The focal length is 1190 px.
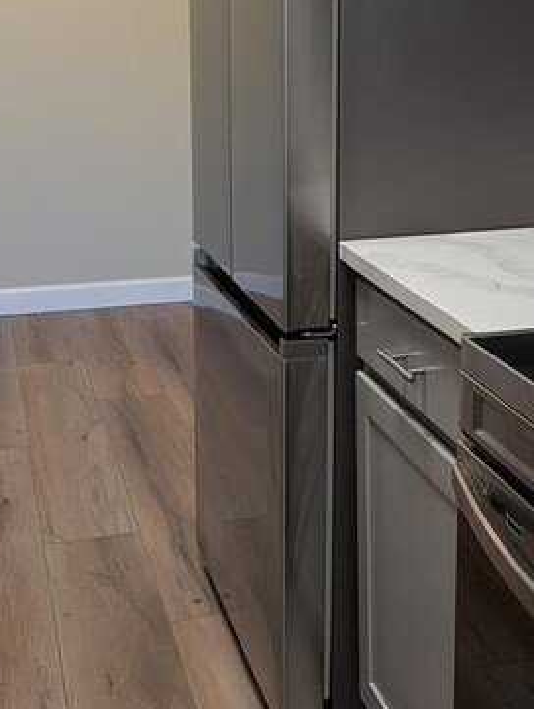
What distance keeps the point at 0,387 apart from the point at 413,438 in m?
2.58

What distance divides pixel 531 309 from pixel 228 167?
0.90 m

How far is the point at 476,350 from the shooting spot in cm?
130

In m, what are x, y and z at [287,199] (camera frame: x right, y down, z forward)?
(0.03, -0.24, 1.84)

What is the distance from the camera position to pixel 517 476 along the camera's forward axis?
122 cm

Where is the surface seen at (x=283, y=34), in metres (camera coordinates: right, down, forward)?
(0.02, -0.48, 1.76)

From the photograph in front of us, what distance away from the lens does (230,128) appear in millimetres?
2168

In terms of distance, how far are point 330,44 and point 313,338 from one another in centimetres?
46

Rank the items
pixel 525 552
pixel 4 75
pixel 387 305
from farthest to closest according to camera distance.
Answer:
pixel 4 75 → pixel 387 305 → pixel 525 552

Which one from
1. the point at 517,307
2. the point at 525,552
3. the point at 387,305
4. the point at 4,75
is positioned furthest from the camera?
the point at 4,75

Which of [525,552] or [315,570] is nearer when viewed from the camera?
[525,552]

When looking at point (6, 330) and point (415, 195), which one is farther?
point (6, 330)

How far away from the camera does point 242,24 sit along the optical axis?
6.58 ft

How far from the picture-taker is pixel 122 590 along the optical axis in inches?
107

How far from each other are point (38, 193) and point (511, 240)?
124 inches

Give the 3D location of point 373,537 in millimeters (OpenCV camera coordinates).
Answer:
(171, 285, 1901)

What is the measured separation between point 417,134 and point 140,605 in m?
1.28

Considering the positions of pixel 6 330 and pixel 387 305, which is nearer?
pixel 387 305

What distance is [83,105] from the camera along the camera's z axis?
4627 mm

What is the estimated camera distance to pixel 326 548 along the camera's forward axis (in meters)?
2.00

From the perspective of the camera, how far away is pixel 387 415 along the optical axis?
175 centimetres

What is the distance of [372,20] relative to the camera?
1.78 m

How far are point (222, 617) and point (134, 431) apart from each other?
1.11 metres
